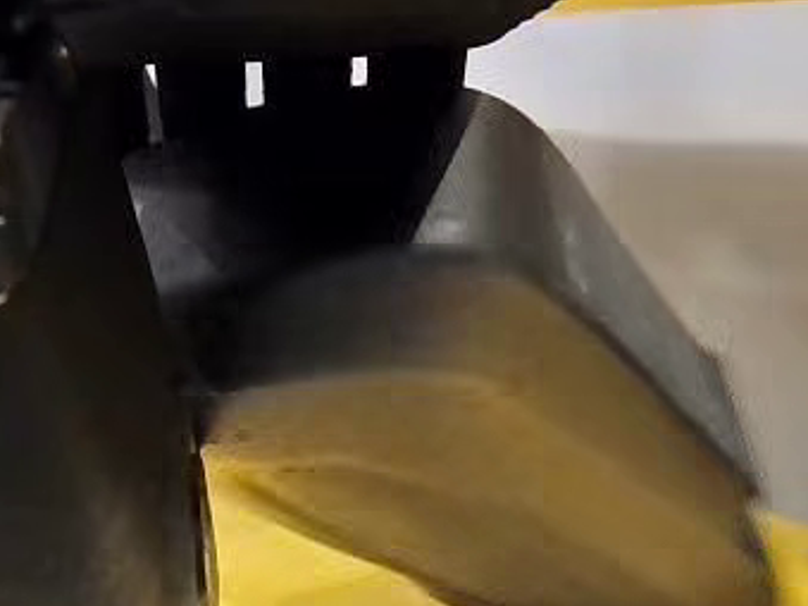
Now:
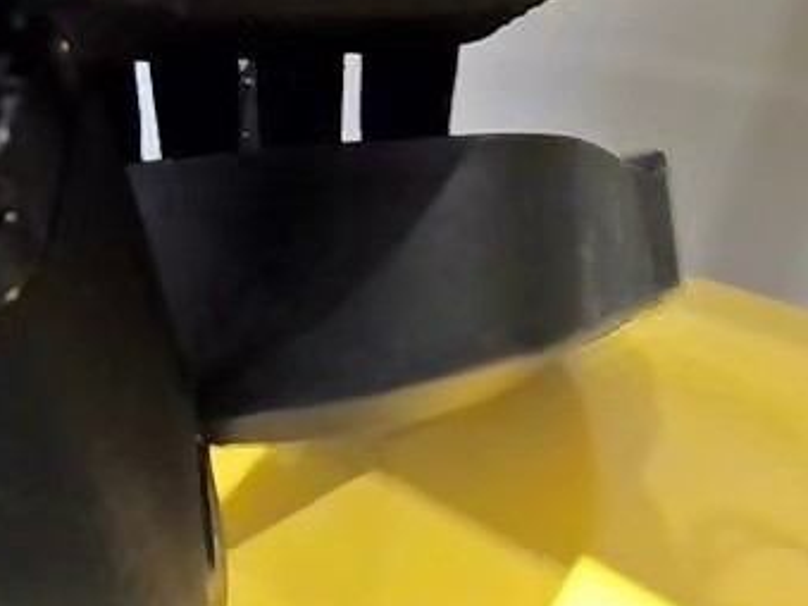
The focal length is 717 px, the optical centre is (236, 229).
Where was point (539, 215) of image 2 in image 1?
moved
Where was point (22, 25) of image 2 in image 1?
on the gripper
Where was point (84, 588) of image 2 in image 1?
on the gripper
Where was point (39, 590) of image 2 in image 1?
on the gripper
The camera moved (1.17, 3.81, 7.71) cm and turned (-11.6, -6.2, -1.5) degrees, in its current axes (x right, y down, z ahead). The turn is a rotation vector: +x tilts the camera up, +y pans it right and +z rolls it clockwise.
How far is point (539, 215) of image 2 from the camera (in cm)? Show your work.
Match in image 1: it moved, so can't triangulate
Depth by eye ≈ 9.9 cm
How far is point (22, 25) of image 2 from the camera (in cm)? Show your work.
Match in image 1: it moves with the camera, so can't triangulate
Depth by eye ≈ 6.9 cm
